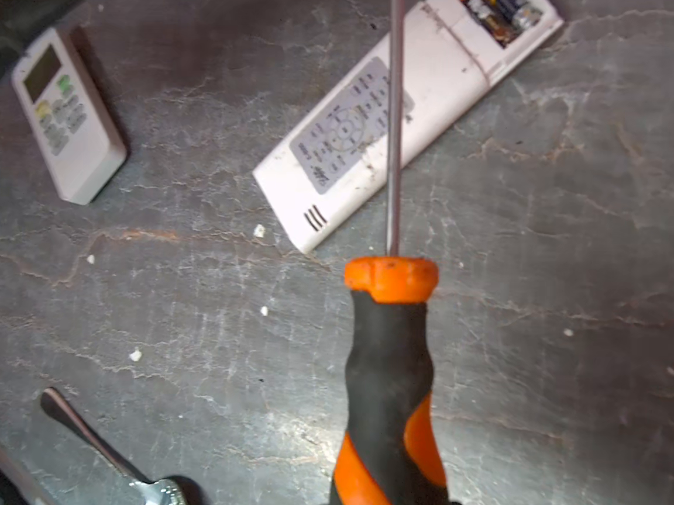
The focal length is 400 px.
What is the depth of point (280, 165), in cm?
20.6
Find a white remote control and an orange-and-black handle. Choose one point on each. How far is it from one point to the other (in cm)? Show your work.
White remote control: at (57, 93), depth ≈ 28.3 cm
Orange-and-black handle: at (389, 500), depth ≈ 7.3 cm
Offset across the image ≈ 29.2 cm
Depth offset = 28.3 - 7.3 = 21.0 cm
Distance = √(offset across the image² + depth offset²) = √(29.2² + 21.0²) = 36.0 cm
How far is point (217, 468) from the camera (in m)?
0.23
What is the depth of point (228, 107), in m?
0.25
